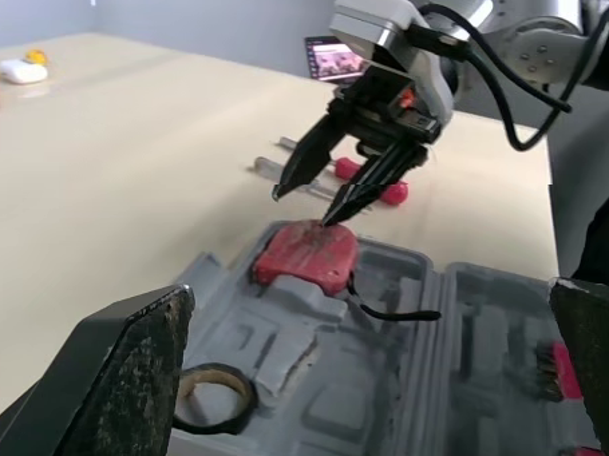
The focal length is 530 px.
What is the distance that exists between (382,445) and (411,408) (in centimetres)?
2.4

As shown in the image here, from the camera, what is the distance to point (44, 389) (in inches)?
2.51

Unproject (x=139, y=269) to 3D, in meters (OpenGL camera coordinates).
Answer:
(-0.101, -0.026, -0.331)

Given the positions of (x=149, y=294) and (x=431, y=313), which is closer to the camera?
(x=149, y=294)

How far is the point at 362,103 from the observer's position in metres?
0.339

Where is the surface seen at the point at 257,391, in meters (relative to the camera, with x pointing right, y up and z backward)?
(-0.021, -0.075, -0.242)

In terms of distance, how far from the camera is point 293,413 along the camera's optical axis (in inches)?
9.21

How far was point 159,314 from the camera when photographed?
0.086 m

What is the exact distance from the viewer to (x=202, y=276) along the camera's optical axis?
0.993ft

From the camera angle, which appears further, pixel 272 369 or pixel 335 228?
pixel 335 228

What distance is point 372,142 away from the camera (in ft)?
1.144

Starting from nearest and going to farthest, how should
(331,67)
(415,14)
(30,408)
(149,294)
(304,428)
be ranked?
(30,408) < (149,294) < (304,428) < (415,14) < (331,67)

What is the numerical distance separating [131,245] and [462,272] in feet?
0.719

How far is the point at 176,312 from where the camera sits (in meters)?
0.095

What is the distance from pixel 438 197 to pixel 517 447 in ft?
0.929

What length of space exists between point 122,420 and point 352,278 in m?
0.267

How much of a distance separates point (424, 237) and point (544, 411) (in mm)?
177

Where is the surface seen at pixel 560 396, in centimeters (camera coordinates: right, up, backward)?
(13.0, -8.6, -25.8)

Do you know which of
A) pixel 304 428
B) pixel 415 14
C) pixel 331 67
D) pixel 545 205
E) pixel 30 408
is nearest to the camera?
pixel 30 408

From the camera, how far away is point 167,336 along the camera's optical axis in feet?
0.292

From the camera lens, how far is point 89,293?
305 mm

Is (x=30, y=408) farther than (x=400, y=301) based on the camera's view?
No

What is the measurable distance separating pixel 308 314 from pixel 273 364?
0.150 ft
